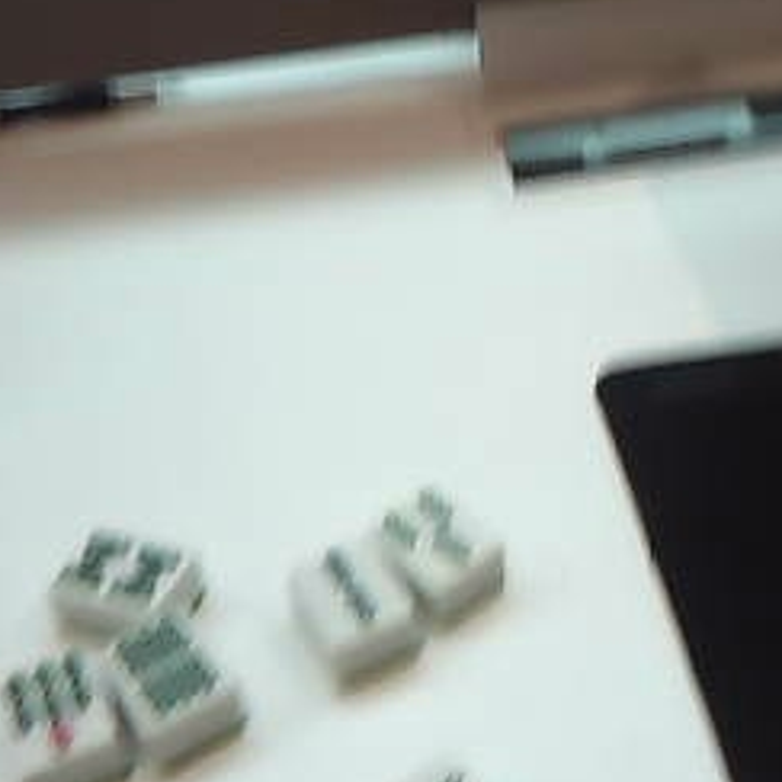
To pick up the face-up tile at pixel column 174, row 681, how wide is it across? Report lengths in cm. 3.3 cm
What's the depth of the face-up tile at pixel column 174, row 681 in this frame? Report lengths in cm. 48.1 cm
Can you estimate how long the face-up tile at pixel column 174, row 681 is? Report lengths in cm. 4.7 cm
